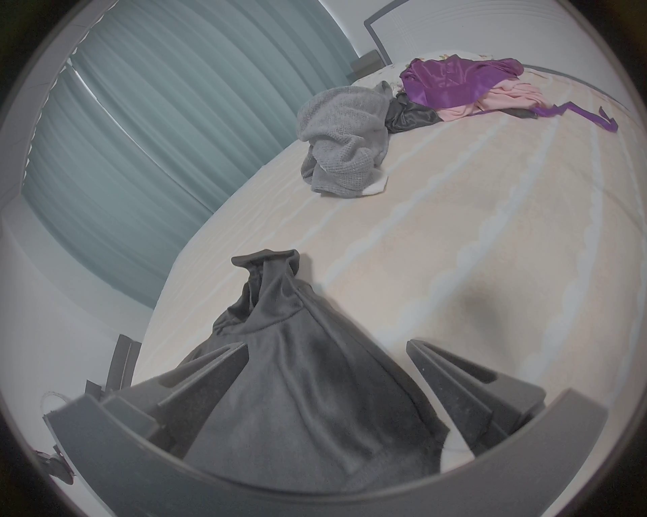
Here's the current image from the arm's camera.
Q: camera to the surface at column 301, row 338 distance pls
A: 8.6 in
B: 2.0 in
C: 3.2 in
D: 5.3 in
A: D: 5.3 in
Q: Out of the surface at column 421, row 327 and the surface at column 395, row 171, which one is the farther away?
A: the surface at column 395, row 171
B: the surface at column 421, row 327
A: A: the surface at column 395, row 171
Q: depth of the surface at column 445, row 198
A: 11.1 in
B: 5.3 in
A: B: 5.3 in
Q: Estimate how far from the lens the surface at column 193, row 308 is.
A: 12.2 in
B: 21.5 in
A: A: 12.2 in
Q: What is the distance between the camera and the surface at column 241, row 262?
A: 8.1 in
B: 12.7 in
A: A: 8.1 in
Q: Measure the straight-line distance from the surface at column 395, row 171 to the surface at column 241, row 262.
A: 8.9 in
B: 5.6 in
A: A: 8.9 in
